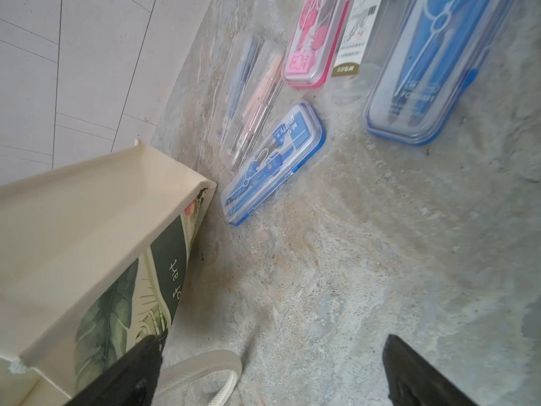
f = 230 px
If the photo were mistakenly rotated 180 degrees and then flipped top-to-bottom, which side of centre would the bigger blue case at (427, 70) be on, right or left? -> Left
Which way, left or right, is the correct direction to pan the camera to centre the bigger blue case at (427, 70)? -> Right
